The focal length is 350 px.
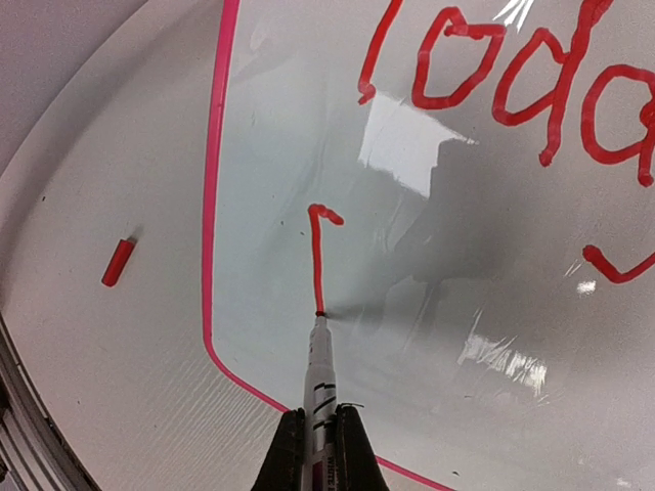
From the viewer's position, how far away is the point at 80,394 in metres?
0.242

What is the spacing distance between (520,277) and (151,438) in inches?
10.56

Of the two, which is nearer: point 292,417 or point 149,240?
point 292,417

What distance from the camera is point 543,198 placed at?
3.29 inches

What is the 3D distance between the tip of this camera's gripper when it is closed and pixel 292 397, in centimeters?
9.4

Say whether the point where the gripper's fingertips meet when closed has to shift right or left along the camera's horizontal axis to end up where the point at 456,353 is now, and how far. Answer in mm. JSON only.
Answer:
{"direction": "right", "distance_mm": 52}

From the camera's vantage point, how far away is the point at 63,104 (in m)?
0.341

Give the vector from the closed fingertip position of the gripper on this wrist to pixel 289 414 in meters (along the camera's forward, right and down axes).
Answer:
(-0.008, -0.008, -0.008)

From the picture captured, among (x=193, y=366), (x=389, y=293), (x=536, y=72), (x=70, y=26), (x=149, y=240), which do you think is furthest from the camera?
(x=70, y=26)

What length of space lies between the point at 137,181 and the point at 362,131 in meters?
0.252

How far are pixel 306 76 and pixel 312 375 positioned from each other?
0.093m

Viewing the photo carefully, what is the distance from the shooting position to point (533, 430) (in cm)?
11.9

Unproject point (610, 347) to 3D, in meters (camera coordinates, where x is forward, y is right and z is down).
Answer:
(0.089, 0.100, 0.035)

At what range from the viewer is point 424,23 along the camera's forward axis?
0.077m

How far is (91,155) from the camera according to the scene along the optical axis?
0.303m

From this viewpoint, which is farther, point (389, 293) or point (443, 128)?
point (389, 293)

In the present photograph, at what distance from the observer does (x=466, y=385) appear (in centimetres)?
12.5

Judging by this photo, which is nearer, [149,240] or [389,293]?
[389,293]

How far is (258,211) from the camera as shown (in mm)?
133

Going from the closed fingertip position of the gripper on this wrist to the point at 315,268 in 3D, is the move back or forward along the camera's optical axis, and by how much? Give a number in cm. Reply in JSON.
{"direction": "forward", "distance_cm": 3.9}

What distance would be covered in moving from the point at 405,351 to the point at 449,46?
0.108 m

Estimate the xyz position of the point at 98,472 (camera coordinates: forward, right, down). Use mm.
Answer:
(222, -195, 198)

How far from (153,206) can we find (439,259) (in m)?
0.244

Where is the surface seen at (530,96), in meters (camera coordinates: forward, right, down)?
(0.073, 0.054, -0.038)

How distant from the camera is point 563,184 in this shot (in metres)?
0.079

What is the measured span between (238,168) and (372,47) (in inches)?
2.59

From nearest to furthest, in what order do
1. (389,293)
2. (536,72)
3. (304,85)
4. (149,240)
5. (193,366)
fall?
(536,72)
(304,85)
(389,293)
(193,366)
(149,240)
